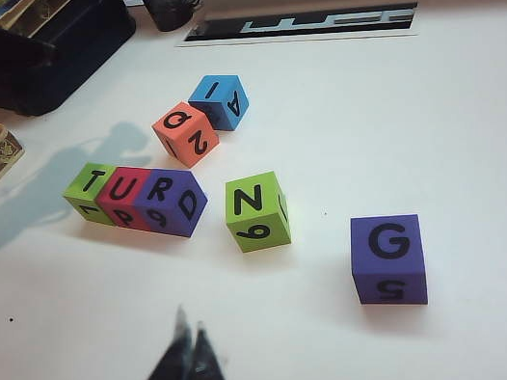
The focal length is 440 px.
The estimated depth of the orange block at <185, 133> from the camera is 51.3 cm.
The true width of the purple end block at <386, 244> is 4.9 cm.
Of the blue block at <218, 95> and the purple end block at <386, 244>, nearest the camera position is the purple end block.
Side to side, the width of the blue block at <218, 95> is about 7.1 cm.
